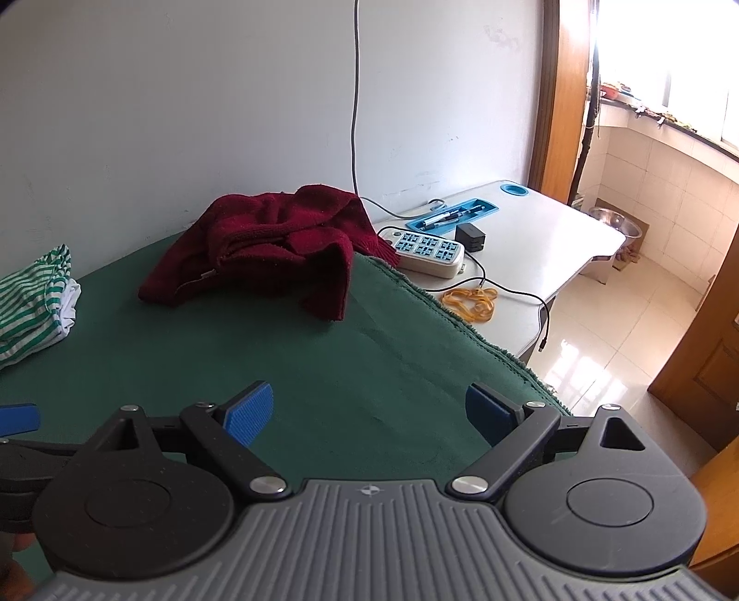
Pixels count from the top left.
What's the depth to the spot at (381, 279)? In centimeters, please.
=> 44.9
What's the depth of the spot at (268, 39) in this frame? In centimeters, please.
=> 44.6
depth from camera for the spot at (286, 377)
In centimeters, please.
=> 32.8
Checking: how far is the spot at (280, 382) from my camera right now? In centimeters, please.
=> 32.3
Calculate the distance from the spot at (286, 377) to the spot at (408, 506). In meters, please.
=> 0.293
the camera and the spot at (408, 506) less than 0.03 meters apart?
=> no
